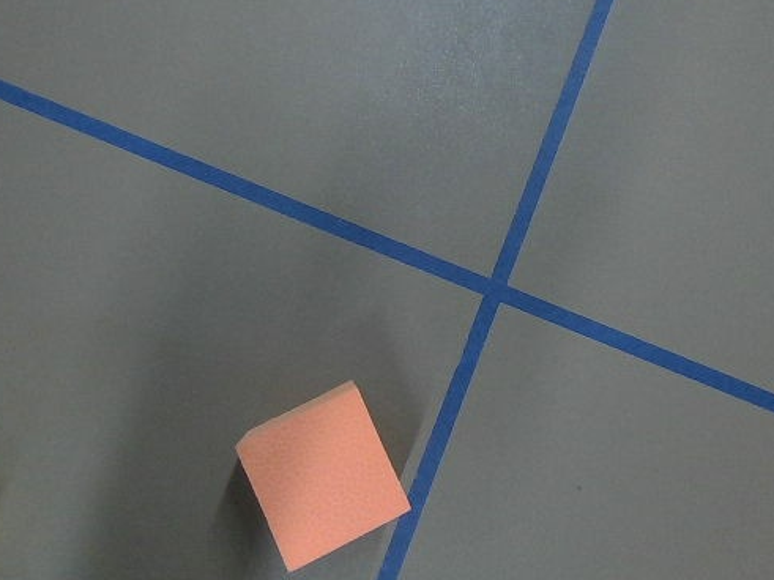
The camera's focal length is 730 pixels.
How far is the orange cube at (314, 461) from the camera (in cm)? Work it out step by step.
True size ≈ 6.3 cm
Opposite edges: (292, 410), (350, 541)
Size in pixels = √((350 − 292)² + (541 − 410)²) = 143 px
Distance = focal length × true size ÷ size in pixels = 730 × 6.3 ÷ 143 = 32.2 cm
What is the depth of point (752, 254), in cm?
42.6
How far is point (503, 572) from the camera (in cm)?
38.6
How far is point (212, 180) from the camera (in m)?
0.405
